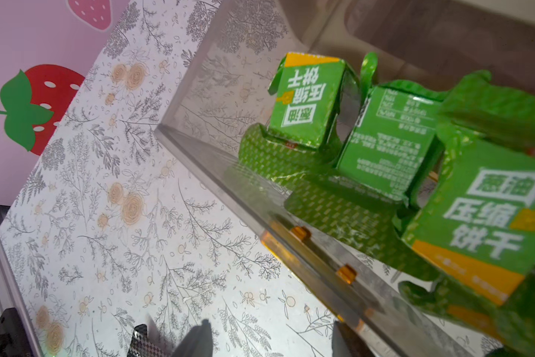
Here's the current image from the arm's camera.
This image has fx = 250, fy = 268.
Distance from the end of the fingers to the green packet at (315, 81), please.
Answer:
4.6 in
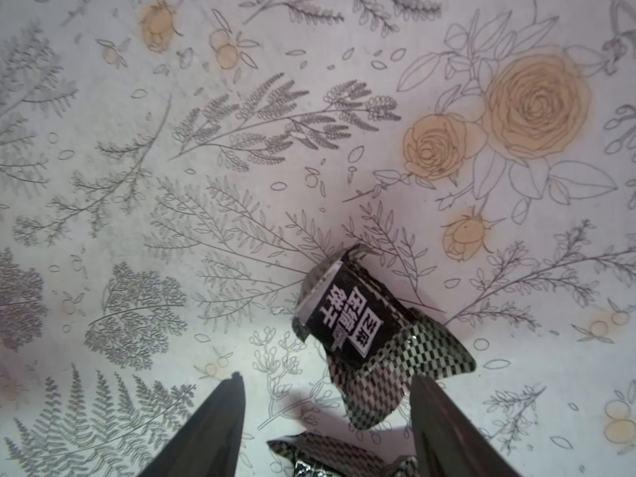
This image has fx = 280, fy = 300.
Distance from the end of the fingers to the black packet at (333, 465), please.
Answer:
2.3 in
